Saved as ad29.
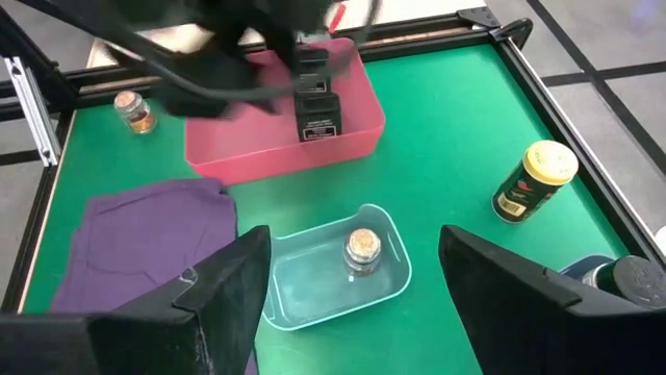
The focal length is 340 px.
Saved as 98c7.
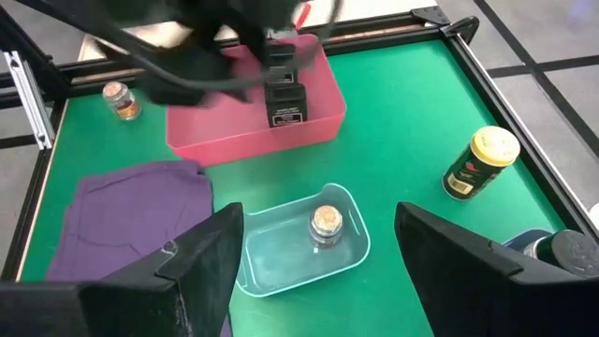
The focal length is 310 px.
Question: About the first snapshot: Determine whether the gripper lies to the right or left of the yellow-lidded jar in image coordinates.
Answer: left

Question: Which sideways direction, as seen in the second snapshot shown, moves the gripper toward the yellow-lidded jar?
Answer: right

